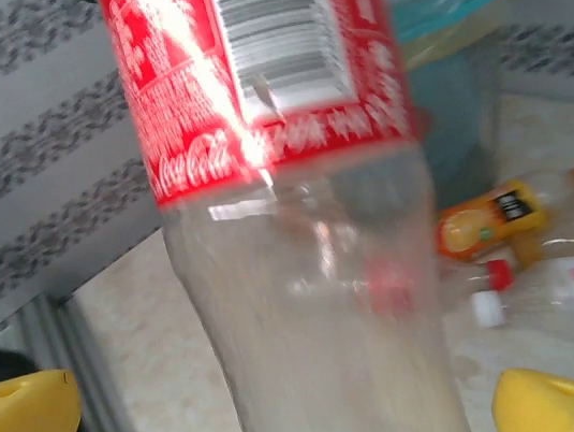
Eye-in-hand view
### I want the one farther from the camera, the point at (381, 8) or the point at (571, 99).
The point at (571, 99)

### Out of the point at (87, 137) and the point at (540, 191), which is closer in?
The point at (540, 191)

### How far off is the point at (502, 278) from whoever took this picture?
Around 0.388 m

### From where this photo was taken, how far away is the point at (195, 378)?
Around 0.470 m

